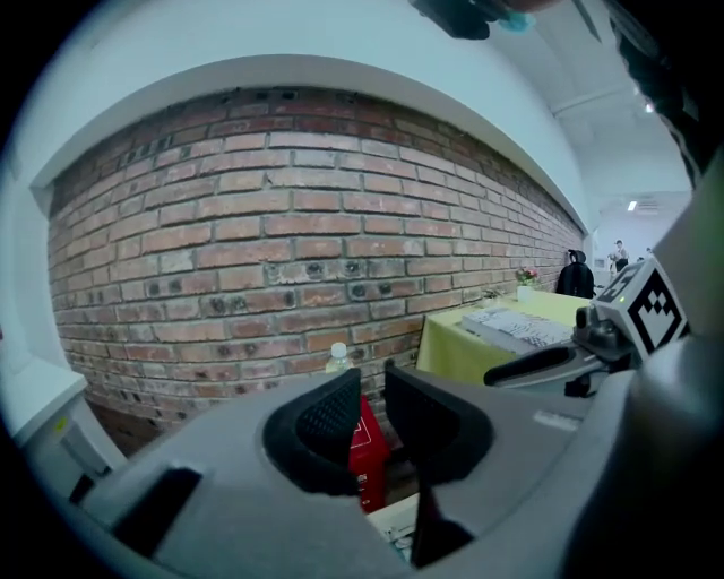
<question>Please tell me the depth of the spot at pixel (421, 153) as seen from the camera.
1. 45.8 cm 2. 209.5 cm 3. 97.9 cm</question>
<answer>1</answer>
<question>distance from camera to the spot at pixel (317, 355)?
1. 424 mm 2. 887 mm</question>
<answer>1</answer>
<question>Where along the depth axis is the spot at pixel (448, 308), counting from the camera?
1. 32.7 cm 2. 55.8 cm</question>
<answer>2</answer>
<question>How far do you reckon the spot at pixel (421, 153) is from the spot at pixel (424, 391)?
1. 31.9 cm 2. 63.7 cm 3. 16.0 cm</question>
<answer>2</answer>
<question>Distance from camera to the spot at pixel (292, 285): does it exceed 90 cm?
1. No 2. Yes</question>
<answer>1</answer>
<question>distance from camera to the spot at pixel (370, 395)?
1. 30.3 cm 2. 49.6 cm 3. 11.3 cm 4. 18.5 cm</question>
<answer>2</answer>
